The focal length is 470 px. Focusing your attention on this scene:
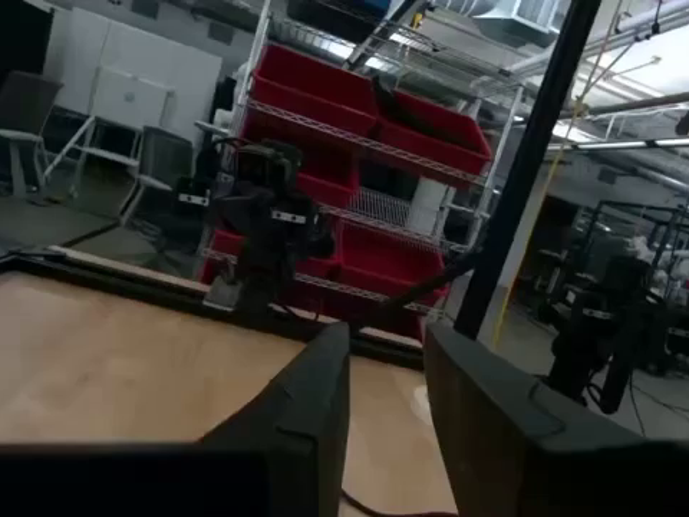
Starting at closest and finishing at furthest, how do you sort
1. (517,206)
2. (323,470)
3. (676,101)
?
(323,470)
(517,206)
(676,101)

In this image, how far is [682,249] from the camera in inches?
191.17

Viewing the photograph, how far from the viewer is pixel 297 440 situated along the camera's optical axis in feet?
0.18

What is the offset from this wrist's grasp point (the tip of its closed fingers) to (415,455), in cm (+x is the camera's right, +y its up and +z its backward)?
(7.2, -20.9, -42.6)

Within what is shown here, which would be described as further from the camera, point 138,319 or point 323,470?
point 138,319

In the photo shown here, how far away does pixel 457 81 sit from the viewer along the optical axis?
3911 millimetres

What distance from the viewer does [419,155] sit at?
2.21 meters

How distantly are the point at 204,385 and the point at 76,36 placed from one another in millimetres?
5206

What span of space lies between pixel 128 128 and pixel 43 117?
2.18 m

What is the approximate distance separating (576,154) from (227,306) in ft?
17.30

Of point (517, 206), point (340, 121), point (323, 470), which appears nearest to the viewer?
point (323, 470)

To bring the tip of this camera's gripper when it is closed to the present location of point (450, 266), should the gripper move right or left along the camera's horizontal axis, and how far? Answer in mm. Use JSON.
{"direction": "right", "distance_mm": 173}

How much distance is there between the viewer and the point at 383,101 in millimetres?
2226

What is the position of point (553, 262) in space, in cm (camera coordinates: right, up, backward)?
(231.0, -4.1, -511.9)

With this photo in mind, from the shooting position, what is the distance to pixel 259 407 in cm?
6.6

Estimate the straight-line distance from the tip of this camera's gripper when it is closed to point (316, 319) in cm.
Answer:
76.6

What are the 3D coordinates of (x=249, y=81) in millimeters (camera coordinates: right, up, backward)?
(-413, 766, -2006)

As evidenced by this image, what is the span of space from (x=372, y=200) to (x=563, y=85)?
167.4cm

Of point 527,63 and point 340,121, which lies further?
point 527,63

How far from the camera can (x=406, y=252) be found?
2370 millimetres

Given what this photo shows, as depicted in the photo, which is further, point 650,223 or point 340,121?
point 650,223

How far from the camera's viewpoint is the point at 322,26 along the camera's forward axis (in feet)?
8.05

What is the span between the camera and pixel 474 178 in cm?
221.0

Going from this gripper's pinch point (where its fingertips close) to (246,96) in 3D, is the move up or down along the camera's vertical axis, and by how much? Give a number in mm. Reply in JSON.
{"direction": "up", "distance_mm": 725}

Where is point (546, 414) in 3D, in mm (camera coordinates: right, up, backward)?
(28, -21, -63)

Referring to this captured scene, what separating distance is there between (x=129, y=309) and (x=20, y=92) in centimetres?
272.7

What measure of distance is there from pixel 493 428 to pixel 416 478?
476mm
